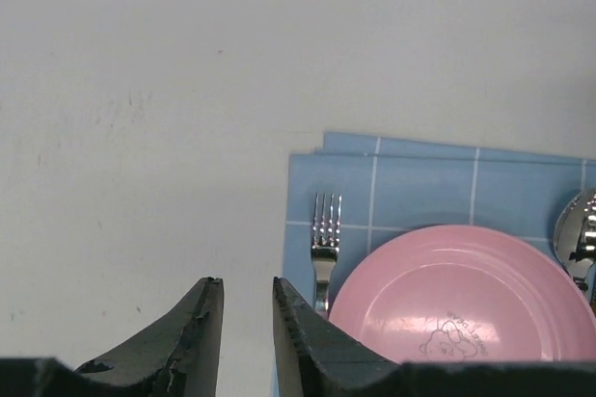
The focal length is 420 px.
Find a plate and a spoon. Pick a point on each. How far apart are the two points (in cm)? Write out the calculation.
Plate: pixel (456, 296), depth ≈ 34.5 cm
Spoon: pixel (586, 221), depth ≈ 32.7 cm
Gap in the image plane ≈ 11.0 cm
Depth gap = 34.5 - 32.7 = 1.8 cm
Total distance = sqrt(gap in the image plane^2 + depth gap^2) = sqrt(11.0^2 + 1.8^2) = 11.1 cm
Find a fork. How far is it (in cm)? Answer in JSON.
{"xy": [328, 209], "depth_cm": 37.8}
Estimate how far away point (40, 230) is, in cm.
40.9
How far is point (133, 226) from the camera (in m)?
0.398
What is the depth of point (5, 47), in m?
0.448
